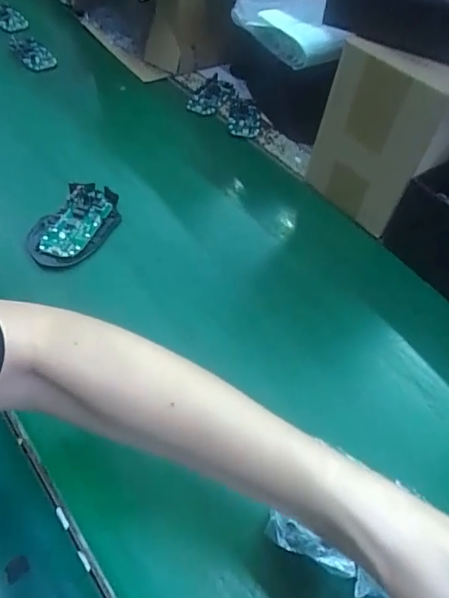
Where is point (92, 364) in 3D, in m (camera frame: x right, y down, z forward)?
(-0.065, 0.032, 0.219)

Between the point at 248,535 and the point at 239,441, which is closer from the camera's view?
the point at 239,441

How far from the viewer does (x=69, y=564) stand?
0.971ft

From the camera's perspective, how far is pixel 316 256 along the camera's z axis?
479mm

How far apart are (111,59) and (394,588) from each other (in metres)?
0.78

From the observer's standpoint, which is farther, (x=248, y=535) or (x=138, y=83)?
(x=138, y=83)

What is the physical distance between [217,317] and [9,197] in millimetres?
315

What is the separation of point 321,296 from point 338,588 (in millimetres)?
260

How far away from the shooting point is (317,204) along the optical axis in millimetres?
520

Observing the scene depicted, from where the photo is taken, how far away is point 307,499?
7.31 inches

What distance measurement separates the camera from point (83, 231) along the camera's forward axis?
464 millimetres

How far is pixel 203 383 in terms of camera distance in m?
0.22

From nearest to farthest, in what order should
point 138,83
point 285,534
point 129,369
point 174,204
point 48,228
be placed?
point 129,369, point 285,534, point 48,228, point 174,204, point 138,83

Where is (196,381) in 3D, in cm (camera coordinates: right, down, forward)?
(-1.4, 4.1, 22.2)

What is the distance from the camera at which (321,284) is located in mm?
470

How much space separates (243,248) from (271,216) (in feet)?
0.17

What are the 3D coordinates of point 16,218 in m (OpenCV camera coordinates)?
(-0.268, -0.104, 0.571)

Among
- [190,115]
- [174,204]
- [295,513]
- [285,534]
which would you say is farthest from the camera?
[190,115]

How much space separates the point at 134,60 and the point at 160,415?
0.64m

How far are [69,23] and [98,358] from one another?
0.75 metres

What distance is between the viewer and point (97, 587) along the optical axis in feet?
0.95

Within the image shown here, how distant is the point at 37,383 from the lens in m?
0.23

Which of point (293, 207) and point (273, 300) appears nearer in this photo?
point (273, 300)
